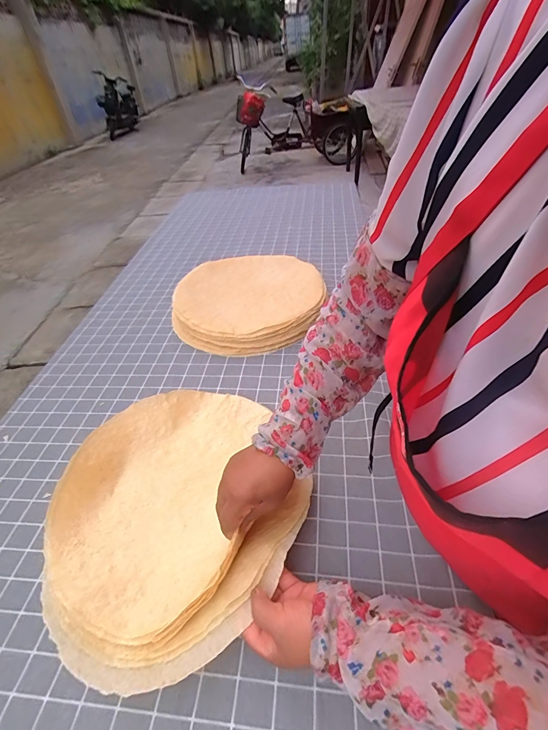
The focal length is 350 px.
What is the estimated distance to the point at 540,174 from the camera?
0.587 ft

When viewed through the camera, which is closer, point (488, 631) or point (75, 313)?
point (488, 631)

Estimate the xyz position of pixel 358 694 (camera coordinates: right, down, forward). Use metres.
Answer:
(0.069, 0.271, 0.286)

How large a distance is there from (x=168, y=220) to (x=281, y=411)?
1.253 m

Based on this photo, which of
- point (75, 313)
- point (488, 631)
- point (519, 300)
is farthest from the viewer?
point (75, 313)

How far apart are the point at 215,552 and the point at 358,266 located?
37.8 cm

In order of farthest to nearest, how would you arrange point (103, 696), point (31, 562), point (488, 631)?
point (31, 562)
point (103, 696)
point (488, 631)

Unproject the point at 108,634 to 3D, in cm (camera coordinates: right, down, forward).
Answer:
(-18.5, 30.2, 38.9)

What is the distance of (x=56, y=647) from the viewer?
398 mm

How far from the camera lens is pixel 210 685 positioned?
363mm

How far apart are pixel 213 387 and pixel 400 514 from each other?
0.391 m

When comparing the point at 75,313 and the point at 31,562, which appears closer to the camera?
the point at 31,562

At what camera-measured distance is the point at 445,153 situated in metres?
0.241

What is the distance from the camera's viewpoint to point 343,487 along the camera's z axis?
515 millimetres

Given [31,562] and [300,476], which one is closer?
[300,476]

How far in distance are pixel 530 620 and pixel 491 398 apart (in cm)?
26.1

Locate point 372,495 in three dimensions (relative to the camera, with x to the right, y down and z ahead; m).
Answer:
(0.142, 0.188, 0.502)

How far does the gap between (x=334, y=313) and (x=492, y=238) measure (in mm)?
210

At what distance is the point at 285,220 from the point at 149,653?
127.9 centimetres

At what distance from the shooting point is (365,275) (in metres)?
0.368

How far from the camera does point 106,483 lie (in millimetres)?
524

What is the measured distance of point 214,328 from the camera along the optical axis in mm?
747

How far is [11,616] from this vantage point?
0.426 metres
